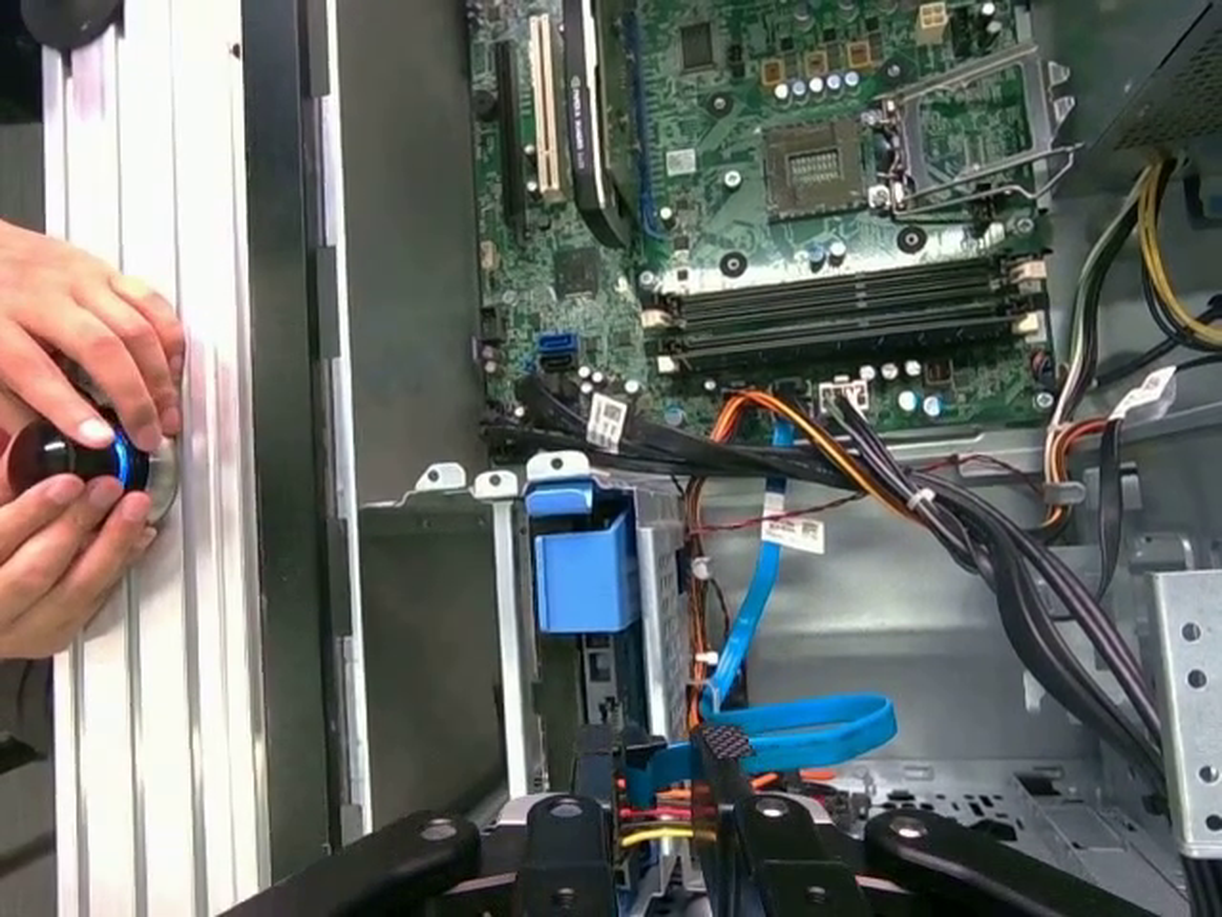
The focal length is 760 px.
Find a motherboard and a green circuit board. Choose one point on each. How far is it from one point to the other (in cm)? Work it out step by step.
Motherboard: pixel (774, 195), depth ≈ 33.3 cm
Green circuit board: pixel (711, 62), depth ≈ 34.3 cm
Offset in the image plane ≈ 7.0 cm
Depth offset = 34.3 - 33.3 = 1.0 cm
Total distance = √(offset in the image plane² + depth offset²) = √(7.0² + 1.0²) = 7.1 cm
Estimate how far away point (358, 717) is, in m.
0.202
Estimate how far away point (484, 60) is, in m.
0.372
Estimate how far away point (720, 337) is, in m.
0.329
